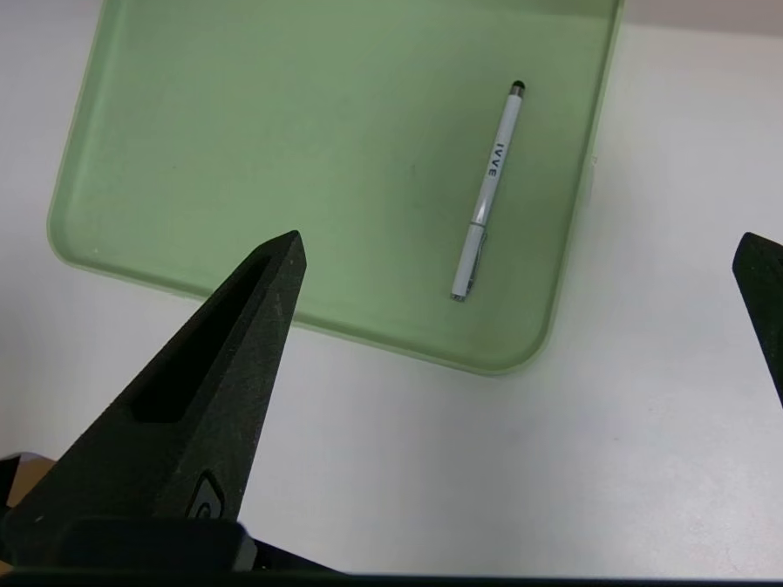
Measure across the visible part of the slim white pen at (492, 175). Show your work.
True size: about 13.9 cm
Edge pixels: (458, 300), (518, 81)
Apparent size = sqrt((518 - 458)^2 + (300 - 81)^2) = 227 px
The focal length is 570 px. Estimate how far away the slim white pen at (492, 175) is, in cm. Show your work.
Depth = focal length * true size / apparent size = 570 * 13.9 / 227 = 34.9 cm
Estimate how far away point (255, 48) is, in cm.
40.3
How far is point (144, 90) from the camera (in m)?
0.42
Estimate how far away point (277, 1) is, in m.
0.40
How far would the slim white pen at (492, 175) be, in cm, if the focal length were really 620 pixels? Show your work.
Depth = focal length * true size / apparent size = 620 * 13.9 / 227 = 38.0 cm
